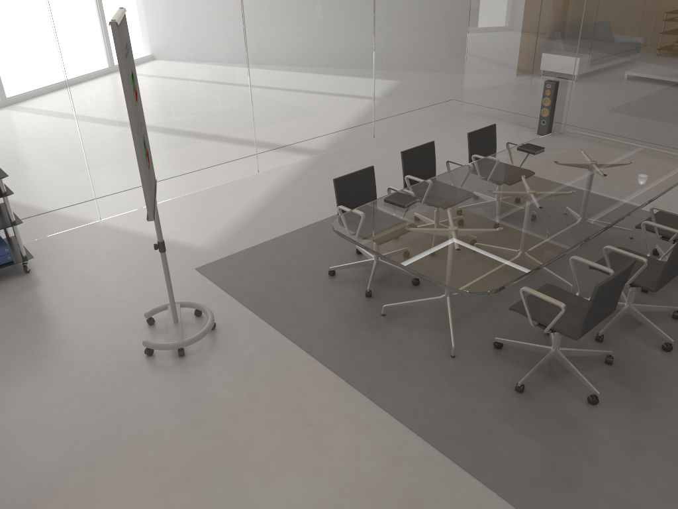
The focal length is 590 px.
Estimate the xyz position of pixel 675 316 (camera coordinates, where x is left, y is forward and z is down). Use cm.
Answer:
(-236, 412, 43)

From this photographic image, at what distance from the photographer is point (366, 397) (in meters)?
3.52

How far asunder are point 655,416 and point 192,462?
8.47 feet

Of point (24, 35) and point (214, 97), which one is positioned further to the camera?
point (214, 97)

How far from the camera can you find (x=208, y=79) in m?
6.05

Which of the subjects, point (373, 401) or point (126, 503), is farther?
point (373, 401)

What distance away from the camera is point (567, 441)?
10.4 ft

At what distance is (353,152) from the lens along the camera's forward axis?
24.5 feet

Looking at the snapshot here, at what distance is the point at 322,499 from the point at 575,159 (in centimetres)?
355

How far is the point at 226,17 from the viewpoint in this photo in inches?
234

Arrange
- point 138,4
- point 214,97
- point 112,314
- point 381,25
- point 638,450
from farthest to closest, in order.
1. point 381,25
2. point 214,97
3. point 138,4
4. point 112,314
5. point 638,450

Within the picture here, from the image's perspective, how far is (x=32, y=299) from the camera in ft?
15.0

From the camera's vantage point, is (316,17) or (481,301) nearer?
(481,301)

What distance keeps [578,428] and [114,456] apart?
99.8 inches

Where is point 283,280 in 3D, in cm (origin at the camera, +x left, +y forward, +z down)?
(45, 472, 21)

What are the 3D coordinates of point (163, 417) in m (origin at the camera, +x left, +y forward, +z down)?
(1.02, 3.41, 0.94)

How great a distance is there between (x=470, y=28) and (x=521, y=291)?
6141mm

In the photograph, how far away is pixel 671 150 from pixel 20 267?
6.98 m

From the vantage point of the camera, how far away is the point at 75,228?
5674 mm

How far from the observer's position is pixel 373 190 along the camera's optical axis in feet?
15.6

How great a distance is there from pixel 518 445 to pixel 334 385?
3.66 ft

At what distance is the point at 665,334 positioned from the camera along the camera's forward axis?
12.6 ft

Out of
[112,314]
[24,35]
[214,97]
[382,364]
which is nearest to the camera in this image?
[382,364]
